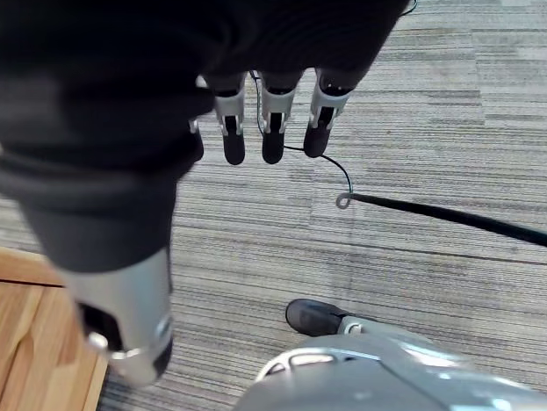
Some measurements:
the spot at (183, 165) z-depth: 3.0 inches
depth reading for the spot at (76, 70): 2.0 inches
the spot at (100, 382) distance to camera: 18.4 inches
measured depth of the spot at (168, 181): 2.9 inches
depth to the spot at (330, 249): 25.2 inches
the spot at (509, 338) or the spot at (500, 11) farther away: the spot at (500, 11)
